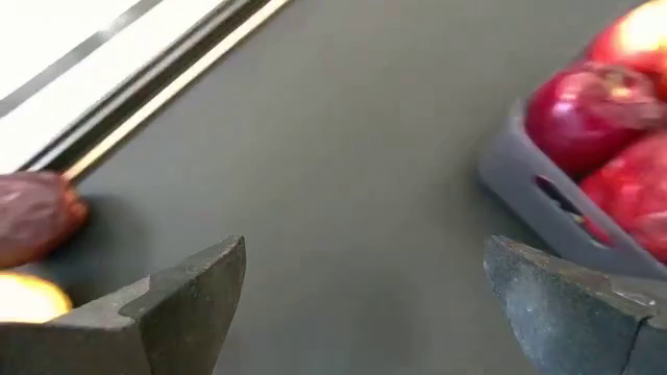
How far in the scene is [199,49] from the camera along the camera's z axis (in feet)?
1.02

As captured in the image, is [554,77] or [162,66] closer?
[554,77]

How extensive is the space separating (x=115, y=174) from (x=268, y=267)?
0.16m

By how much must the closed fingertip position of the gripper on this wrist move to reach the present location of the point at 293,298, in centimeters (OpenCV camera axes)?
(-4.3, 6.2, 14.5)

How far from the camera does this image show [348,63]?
1.016 feet

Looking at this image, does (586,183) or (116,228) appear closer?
(586,183)

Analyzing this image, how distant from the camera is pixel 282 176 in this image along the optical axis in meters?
0.28

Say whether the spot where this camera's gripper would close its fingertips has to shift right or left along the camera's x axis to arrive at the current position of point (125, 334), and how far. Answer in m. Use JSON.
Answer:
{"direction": "left", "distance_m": 0.045}

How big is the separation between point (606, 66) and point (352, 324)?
23.7 cm

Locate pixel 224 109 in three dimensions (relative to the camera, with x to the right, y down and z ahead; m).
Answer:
(-0.100, -0.072, 0.300)

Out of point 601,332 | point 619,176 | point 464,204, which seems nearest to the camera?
point 601,332

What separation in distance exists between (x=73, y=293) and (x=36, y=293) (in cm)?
3.7

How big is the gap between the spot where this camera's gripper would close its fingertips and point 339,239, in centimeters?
15.7

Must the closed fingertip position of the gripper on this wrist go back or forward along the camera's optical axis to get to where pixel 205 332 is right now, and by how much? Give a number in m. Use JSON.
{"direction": "back", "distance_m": 0.028}

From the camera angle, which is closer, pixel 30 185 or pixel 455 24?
pixel 30 185

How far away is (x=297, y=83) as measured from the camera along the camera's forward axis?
1.000ft

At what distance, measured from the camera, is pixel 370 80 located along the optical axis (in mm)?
304

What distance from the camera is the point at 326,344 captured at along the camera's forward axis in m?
0.24

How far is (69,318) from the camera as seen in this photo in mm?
60

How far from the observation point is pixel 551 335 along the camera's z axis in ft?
0.26

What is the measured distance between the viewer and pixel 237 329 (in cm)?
25.0

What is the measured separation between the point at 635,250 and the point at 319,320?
0.20 metres

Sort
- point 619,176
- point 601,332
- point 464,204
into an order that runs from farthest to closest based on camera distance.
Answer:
point 464,204
point 619,176
point 601,332

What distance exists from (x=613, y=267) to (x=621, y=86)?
108 millimetres

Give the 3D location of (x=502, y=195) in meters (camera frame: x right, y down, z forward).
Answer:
(0.129, 0.003, 0.261)

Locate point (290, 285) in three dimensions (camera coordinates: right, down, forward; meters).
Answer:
(-0.035, 0.072, 0.257)

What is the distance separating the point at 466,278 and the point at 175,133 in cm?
26.9
